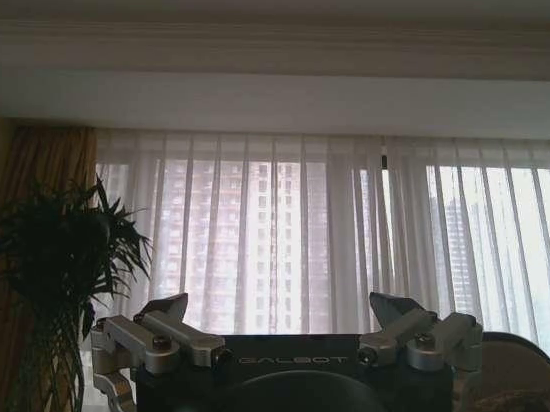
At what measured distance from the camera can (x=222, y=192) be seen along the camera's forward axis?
253.9cm

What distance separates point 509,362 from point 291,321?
1.106 m

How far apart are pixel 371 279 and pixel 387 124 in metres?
0.946

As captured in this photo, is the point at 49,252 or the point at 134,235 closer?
the point at 49,252

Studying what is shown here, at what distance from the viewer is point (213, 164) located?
2.589m

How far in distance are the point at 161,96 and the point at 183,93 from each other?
0.429 ft

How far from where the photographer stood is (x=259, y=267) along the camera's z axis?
242.2cm

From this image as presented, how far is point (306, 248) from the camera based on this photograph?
8.090ft

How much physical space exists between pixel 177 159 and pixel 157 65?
86.7 cm

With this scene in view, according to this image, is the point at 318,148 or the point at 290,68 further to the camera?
the point at 318,148

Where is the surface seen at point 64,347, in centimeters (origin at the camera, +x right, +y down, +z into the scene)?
(-91.1, 61.3, 165.6)

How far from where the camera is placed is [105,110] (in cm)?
219.4

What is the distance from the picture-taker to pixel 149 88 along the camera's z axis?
195.8 cm

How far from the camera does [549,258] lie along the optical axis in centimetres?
253.4

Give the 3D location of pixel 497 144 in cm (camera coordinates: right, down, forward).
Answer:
(152.8, -42.3, 275.6)

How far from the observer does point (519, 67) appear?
1876mm

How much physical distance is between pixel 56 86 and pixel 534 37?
2316 millimetres

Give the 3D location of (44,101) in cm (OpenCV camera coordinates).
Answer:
(-124.9, -56.7, 208.0)

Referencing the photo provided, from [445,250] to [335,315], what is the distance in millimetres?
831

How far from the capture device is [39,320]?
1597mm

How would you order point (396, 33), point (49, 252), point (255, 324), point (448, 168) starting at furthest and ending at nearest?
point (448, 168), point (255, 324), point (396, 33), point (49, 252)

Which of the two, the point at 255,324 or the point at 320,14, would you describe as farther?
the point at 255,324

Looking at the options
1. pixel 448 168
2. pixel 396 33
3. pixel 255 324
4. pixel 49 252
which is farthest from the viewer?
pixel 448 168
